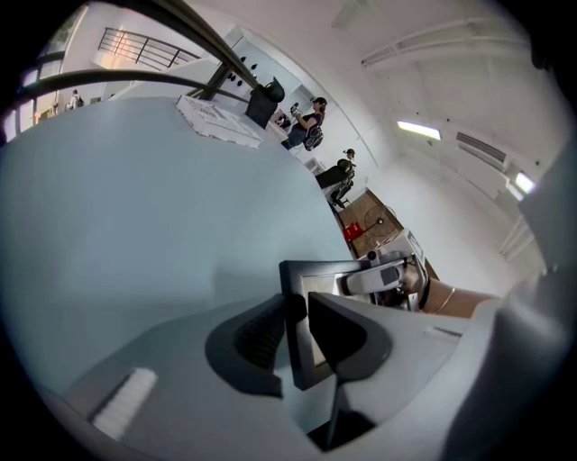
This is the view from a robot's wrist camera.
Input: Given the spot at pixel (251, 230) and the table at (243, 194), return the one farther from the camera.
Output: The table at (243, 194)
Input: Given the spot at pixel (206, 293) and the spot at pixel (291, 171), return the one farther from the camera.
Output: The spot at pixel (291, 171)
Input: Given the spot at pixel (218, 172) and the spot at pixel (369, 271), return the one farther from the camera.
Output: The spot at pixel (218, 172)
Input: Given the spot at pixel (404, 195) and the spot at pixel (379, 158), return the one farther from the camera.
Output: The spot at pixel (379, 158)
